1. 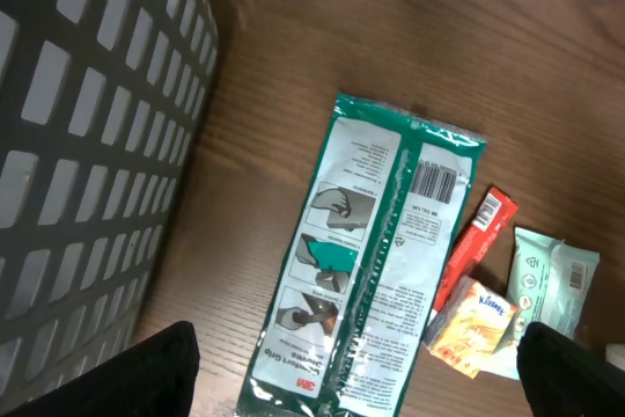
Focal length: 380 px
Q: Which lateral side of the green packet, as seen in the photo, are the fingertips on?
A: Right
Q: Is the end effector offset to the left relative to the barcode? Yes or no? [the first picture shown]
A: Yes
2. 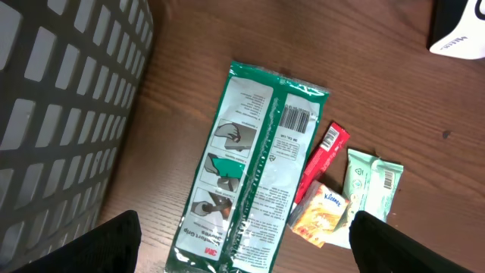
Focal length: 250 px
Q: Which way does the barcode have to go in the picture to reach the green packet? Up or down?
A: Down
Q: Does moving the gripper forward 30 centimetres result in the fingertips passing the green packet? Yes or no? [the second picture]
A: Yes
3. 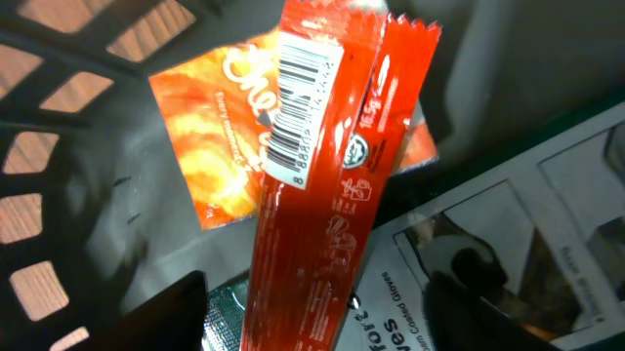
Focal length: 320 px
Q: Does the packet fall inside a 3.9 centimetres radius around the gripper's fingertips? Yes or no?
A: No
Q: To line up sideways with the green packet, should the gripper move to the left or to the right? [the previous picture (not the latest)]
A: Left
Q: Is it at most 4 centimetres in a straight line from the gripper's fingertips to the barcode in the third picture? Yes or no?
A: No
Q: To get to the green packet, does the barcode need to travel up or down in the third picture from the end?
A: Down
